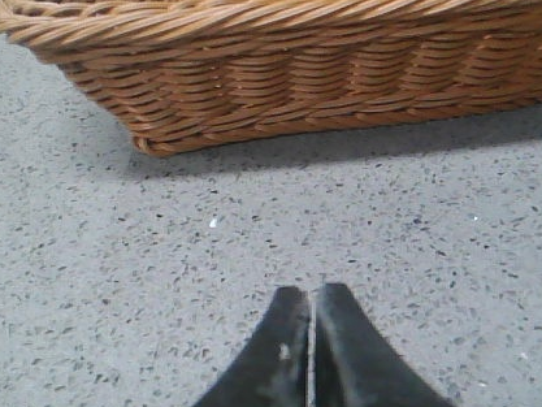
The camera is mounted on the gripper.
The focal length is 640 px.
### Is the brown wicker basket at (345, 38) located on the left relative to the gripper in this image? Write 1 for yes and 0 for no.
0

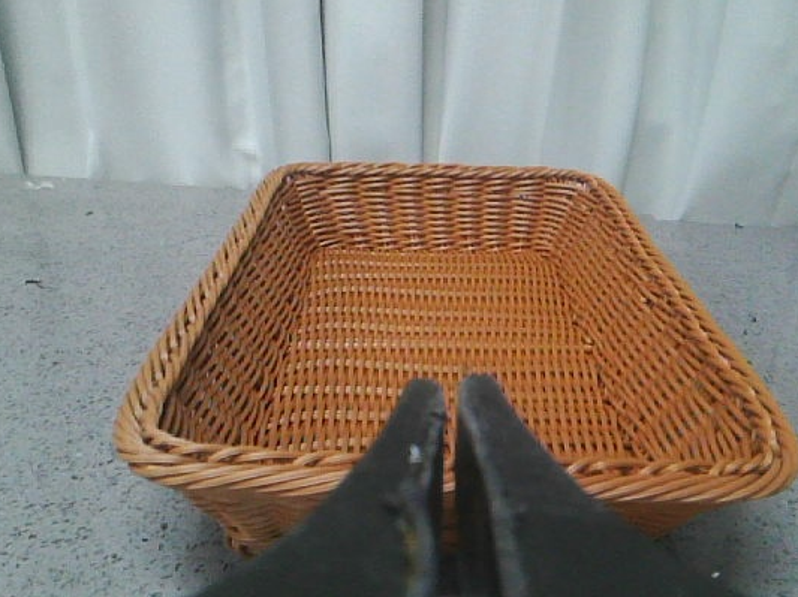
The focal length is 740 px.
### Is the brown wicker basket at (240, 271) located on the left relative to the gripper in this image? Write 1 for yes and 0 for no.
1

